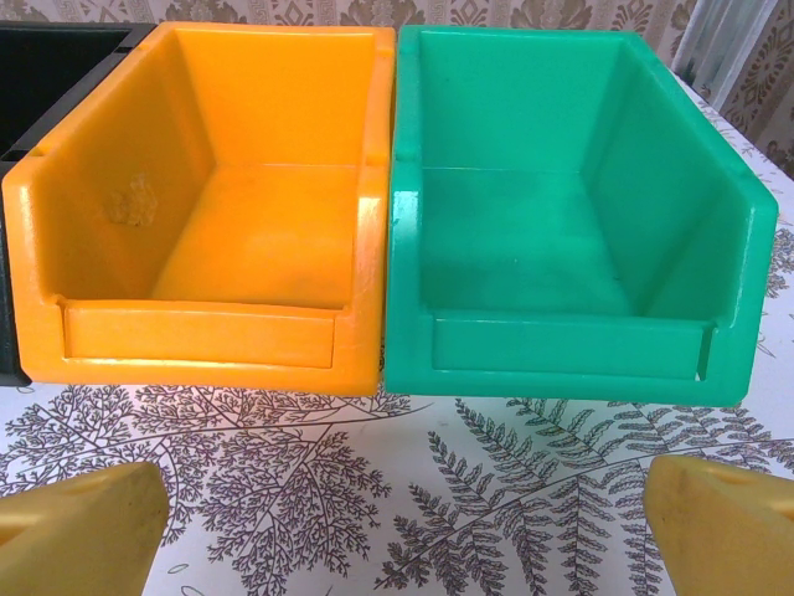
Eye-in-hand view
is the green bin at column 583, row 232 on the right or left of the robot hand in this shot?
right
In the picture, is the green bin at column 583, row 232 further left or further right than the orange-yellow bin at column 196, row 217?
right
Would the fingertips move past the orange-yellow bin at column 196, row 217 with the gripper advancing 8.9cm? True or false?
false
